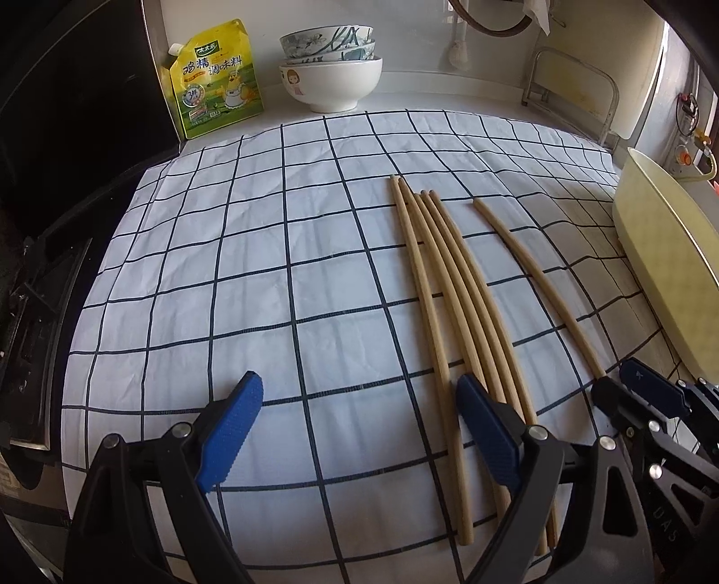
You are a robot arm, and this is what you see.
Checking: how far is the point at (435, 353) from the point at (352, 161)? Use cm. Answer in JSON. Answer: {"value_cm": 17.8}
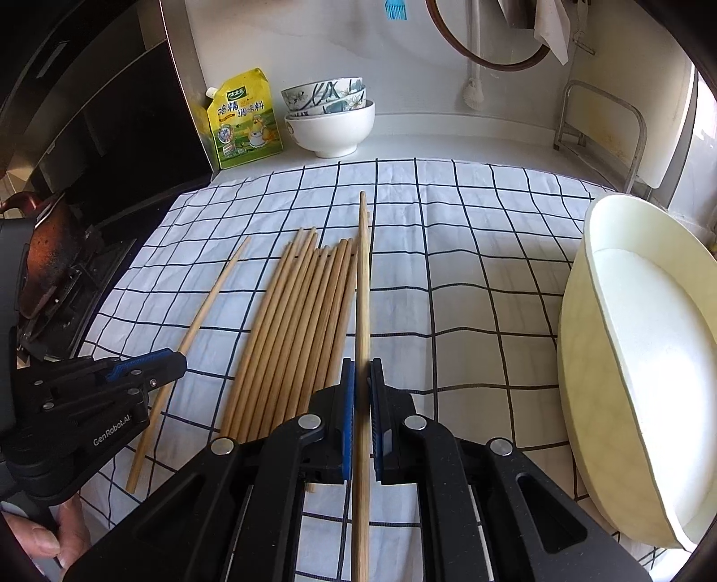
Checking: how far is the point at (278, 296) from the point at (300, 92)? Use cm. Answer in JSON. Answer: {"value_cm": 26.8}
